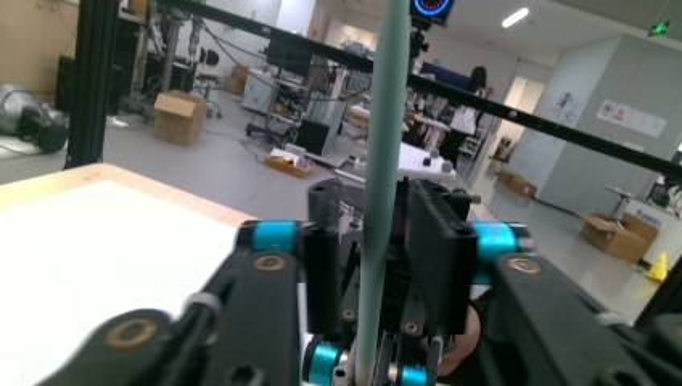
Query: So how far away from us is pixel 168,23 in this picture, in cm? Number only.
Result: 309.5
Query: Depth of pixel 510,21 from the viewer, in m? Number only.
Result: 5.017
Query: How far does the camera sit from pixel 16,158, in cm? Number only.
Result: 177.7
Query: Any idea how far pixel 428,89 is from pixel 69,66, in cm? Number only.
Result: 275.5
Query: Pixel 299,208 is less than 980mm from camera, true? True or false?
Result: False
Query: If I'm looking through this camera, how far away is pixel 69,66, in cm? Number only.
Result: 252.3
